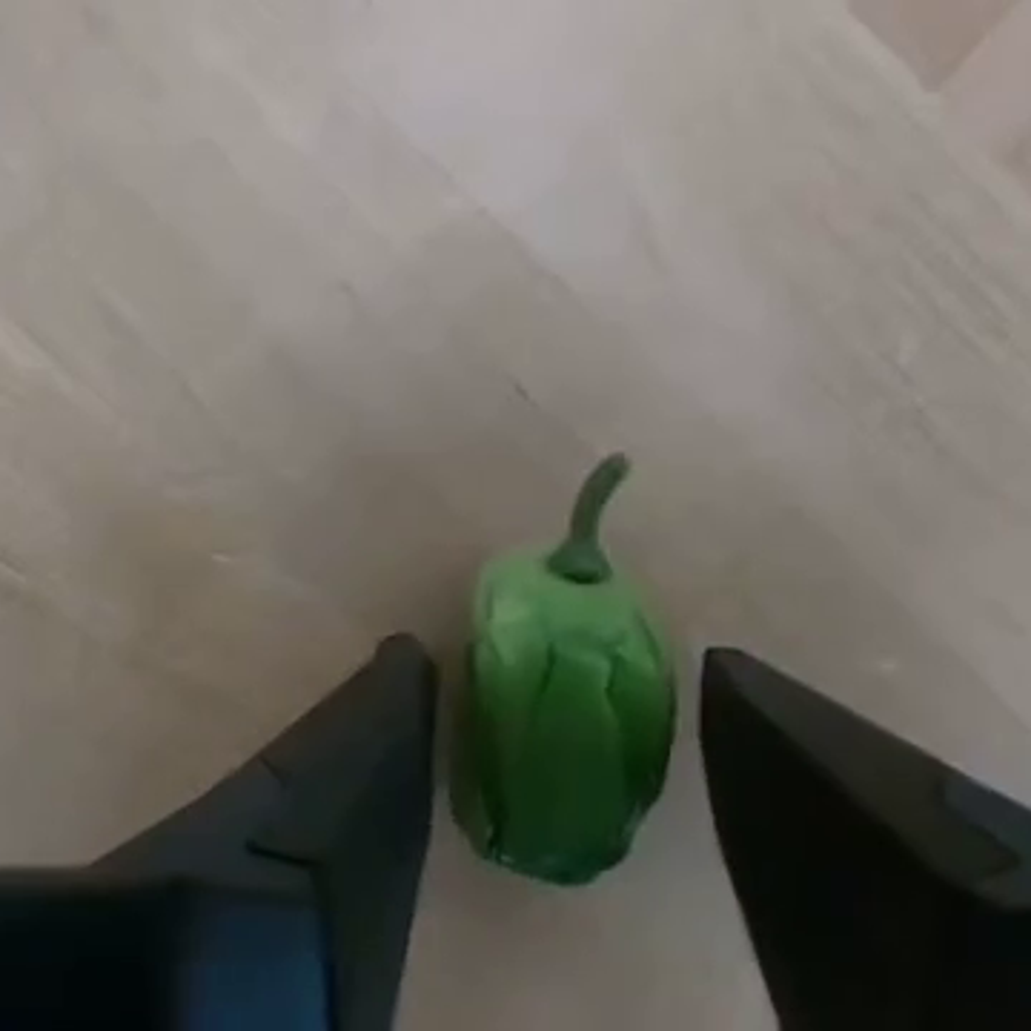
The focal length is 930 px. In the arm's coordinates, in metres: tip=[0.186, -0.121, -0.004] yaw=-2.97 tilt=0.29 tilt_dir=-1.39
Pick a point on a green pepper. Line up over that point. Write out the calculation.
Green pepper: at (565, 728)
Where the gripper would land: (583, 675)
Offset right in the picture ≈ -0.003 m
Offset up in the picture ≈ -0.001 m
Picture right, in the arm's axes = (cos(yaw), sin(yaw)) = (cos(-2.97), sin(-2.97)) = (-0.985, -0.171)
Picture up, in the arm's axes = (-sin(yaw), cos(yaw)) = (0.171, -0.985)
Move = offset right × picture right + offset up × picture up = -0.003 × (-0.985, -0.171) + (-0.001) × (0.171, -0.985) = (0.003, 0.001) m
Target = tip + move = (0.186, -0.121) + (0.003, 0.001) = (0.189, -0.120) m
Distance to move = √(0.003² + 0.001²) = 0.003 m
Already lined up (within 0.02 m)? 0.003 < 0.02, so yes
